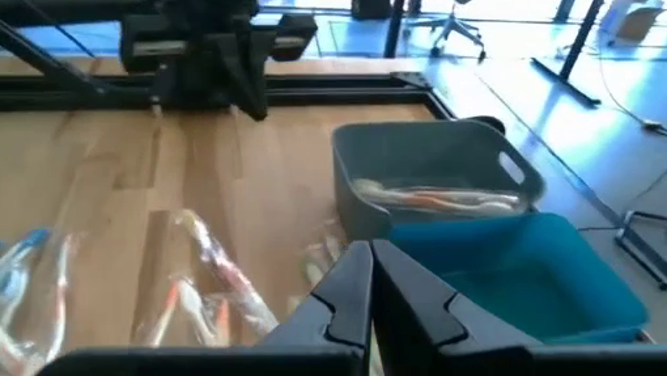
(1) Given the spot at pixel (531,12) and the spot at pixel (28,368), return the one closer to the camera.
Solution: spot at pixel (28,368)
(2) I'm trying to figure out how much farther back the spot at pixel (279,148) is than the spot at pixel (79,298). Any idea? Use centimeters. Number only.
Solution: 20.5
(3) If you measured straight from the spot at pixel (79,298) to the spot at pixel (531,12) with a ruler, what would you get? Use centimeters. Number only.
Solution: 419.9
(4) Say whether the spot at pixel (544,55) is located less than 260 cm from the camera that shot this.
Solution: no
